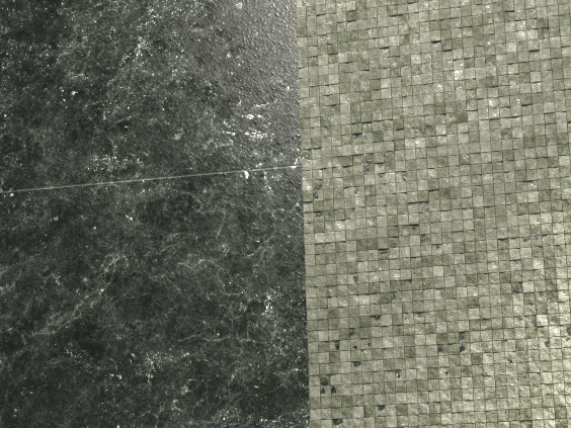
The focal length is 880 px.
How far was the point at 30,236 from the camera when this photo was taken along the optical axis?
6.33ft

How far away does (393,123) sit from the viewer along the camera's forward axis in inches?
66.0

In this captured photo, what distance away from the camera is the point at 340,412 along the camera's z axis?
1626 mm

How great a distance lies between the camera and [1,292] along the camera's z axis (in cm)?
193

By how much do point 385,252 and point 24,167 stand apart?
2.57ft

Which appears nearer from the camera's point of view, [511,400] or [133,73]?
[511,400]

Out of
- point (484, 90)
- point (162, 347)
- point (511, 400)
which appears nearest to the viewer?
point (511, 400)

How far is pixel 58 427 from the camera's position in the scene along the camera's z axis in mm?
1838

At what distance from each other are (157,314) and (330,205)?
400 mm

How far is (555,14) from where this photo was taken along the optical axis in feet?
5.21

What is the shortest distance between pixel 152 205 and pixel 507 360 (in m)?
0.76

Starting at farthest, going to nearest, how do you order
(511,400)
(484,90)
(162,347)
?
(162,347)
(484,90)
(511,400)

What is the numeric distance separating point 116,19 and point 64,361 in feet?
2.28

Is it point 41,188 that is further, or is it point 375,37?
point 41,188

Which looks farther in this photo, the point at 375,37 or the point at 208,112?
the point at 208,112

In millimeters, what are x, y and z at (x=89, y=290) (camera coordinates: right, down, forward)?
(-373, 153, 1860)

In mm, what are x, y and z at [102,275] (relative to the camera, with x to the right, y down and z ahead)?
(-348, 123, 1855)

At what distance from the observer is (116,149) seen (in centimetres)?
189

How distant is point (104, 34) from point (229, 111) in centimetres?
33

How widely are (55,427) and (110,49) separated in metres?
0.76

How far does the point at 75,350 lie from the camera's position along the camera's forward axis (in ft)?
6.07

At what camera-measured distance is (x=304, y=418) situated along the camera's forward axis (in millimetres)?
1652

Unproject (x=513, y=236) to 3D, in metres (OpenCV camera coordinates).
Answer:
(0.41, 0.04, 1.55)
